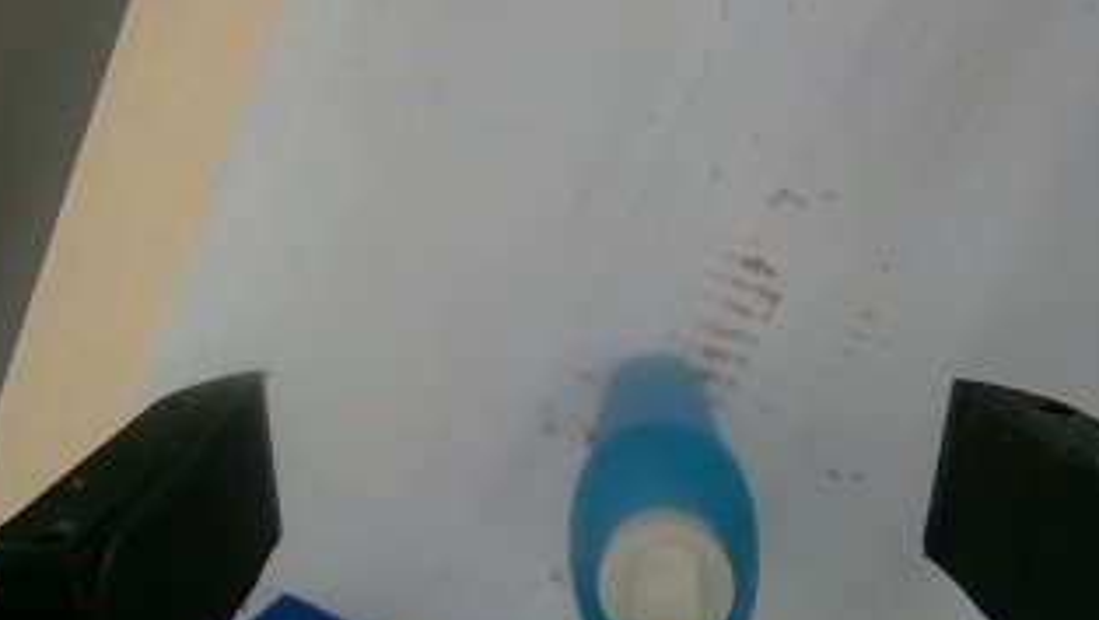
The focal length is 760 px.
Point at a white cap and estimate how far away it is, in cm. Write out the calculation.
Position in the image: (663, 572)
Edge pixels: (600, 581), (733, 581)
Span in the image = 733 - 600 = 133 px
True span ≈ 3.3 cm
Distance from the camera = focal length · true span / span in the image = 760 · 3.3 / 133 = 18.9 cm
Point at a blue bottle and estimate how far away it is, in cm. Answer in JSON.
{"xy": [663, 502], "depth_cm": 20.1}
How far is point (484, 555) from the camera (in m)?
0.394
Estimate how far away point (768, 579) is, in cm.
38.0
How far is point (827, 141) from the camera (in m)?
0.352
